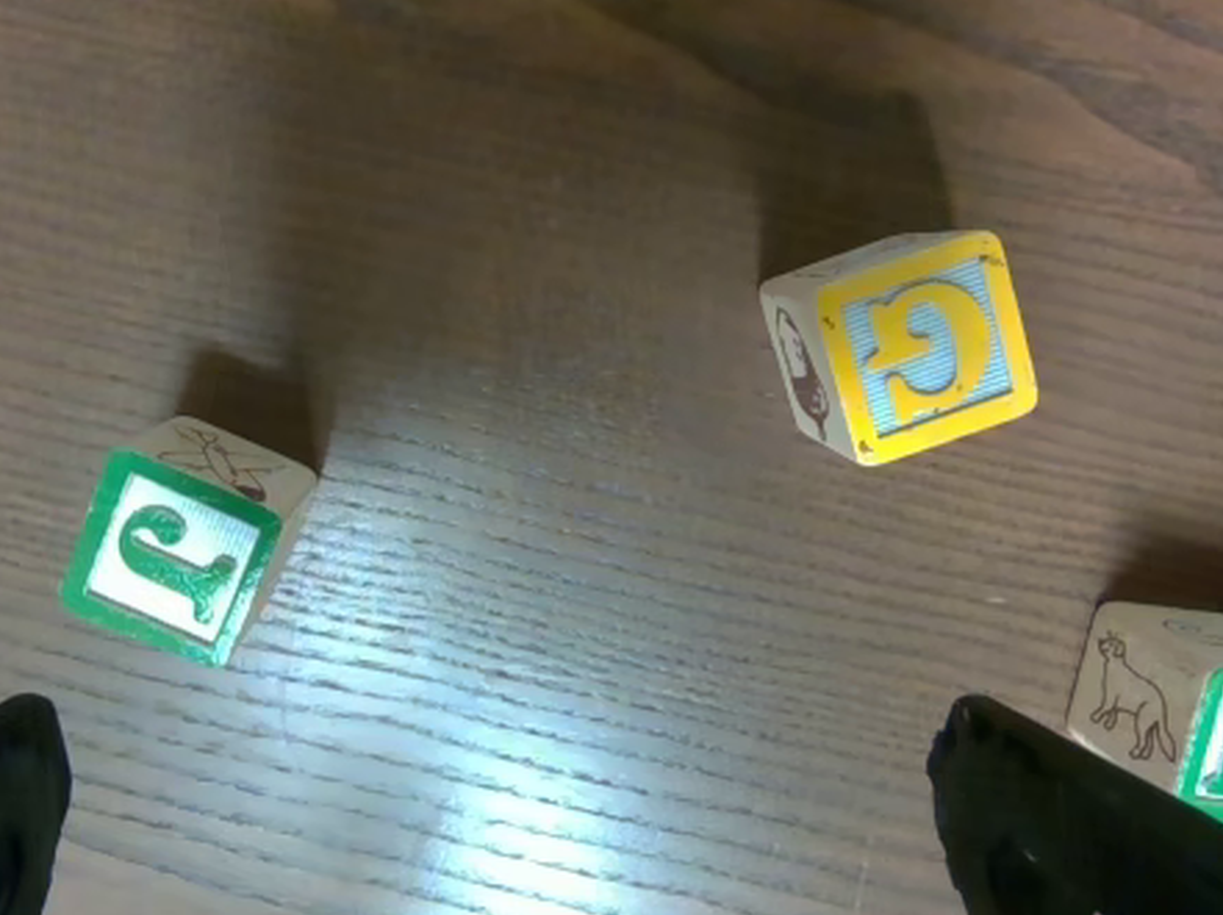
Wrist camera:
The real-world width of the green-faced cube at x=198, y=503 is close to 0.03 meters.
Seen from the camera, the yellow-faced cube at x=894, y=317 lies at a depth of 0.14 meters.
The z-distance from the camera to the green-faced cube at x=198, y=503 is 0.14 meters.
